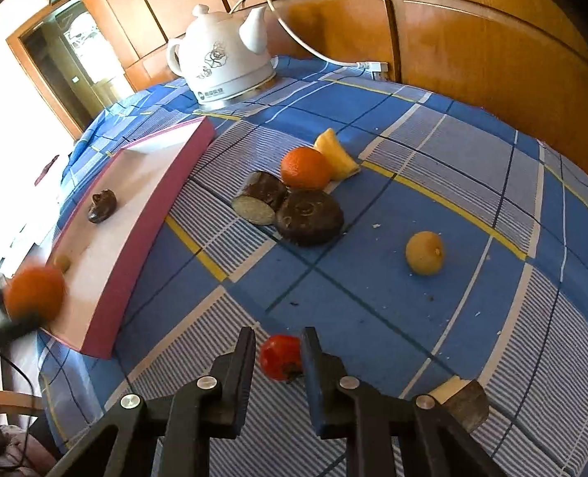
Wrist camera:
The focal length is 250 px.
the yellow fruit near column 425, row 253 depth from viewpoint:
5.4 inches
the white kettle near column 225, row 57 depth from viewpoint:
11.9 inches
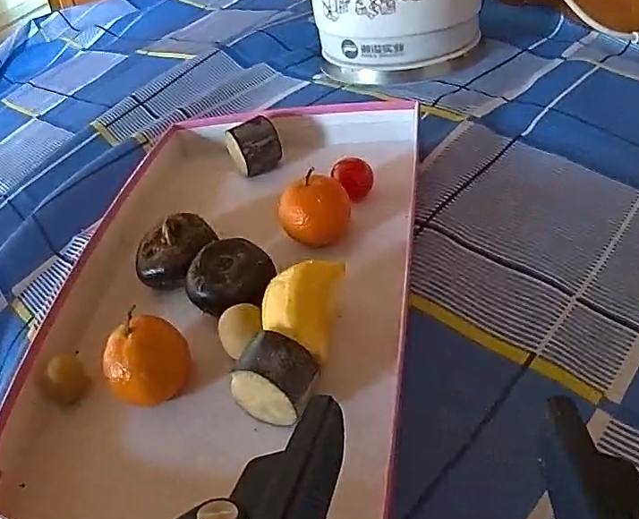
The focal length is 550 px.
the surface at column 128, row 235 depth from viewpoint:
13.5 inches
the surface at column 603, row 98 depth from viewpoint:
14.8 inches
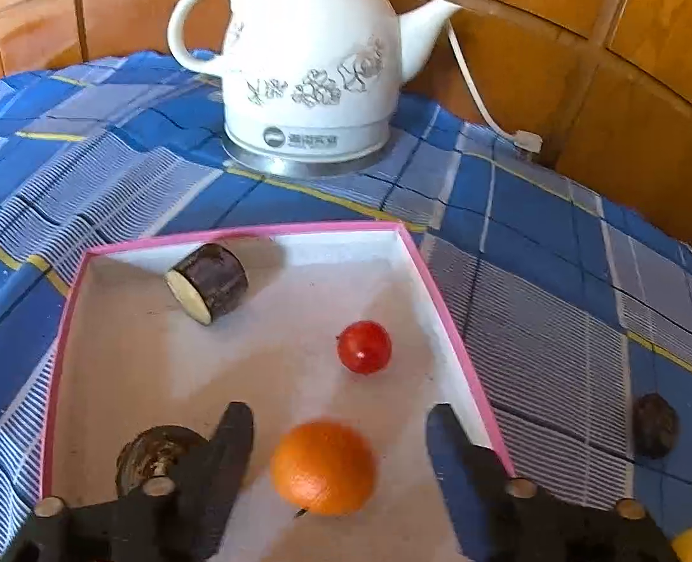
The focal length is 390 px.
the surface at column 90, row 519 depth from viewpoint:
2.3 inches
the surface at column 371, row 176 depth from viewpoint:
12.2 inches
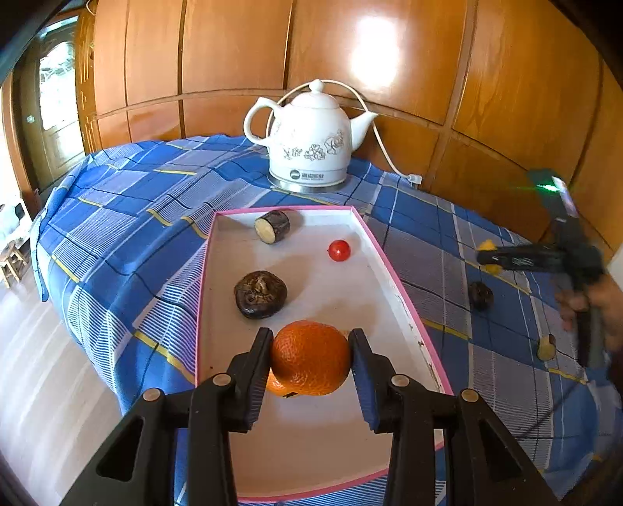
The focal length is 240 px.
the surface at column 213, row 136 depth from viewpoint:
23.2 inches
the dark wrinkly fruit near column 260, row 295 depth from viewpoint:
8.1 inches
